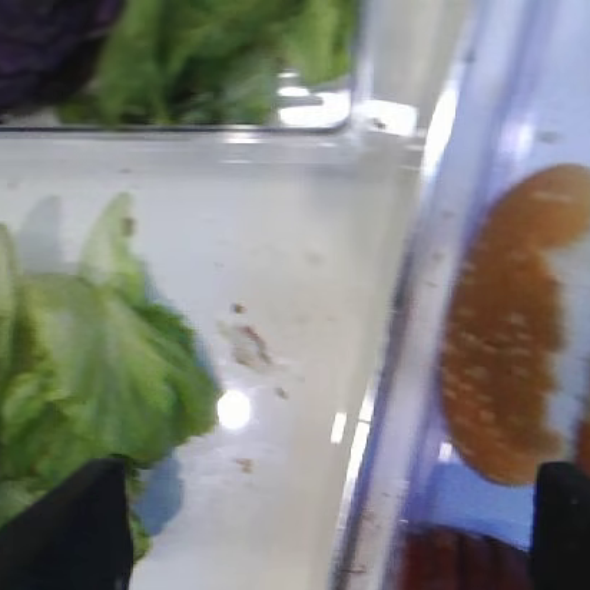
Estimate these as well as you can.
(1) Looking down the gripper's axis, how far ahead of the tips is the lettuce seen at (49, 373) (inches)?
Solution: 4.8 inches
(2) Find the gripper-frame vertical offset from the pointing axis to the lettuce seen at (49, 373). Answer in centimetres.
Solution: down by 3.1 centimetres
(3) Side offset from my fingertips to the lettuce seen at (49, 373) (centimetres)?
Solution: left by 9.7 centimetres
